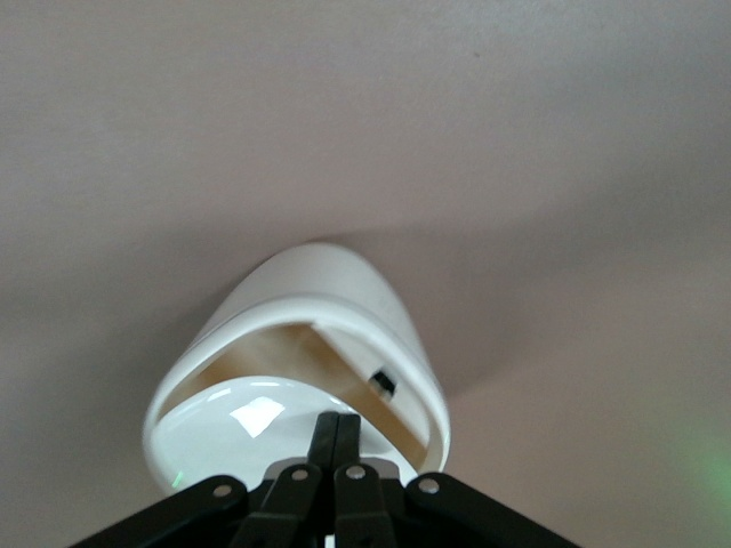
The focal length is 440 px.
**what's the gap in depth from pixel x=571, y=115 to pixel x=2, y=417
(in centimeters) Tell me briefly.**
By about 5.1 cm.

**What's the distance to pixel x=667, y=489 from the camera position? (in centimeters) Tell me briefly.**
Roughly 39.9 cm from the viewpoint.

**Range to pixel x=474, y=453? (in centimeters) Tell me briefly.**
37.2 cm.

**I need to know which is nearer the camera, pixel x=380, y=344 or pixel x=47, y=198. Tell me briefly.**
Should be pixel x=380, y=344.

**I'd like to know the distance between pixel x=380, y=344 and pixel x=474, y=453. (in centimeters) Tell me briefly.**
About 24.2 cm.

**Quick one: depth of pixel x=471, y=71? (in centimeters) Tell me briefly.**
Roughly 27.3 cm from the viewpoint.

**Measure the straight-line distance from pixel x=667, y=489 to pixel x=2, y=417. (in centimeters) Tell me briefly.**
Just about 56.5 cm.

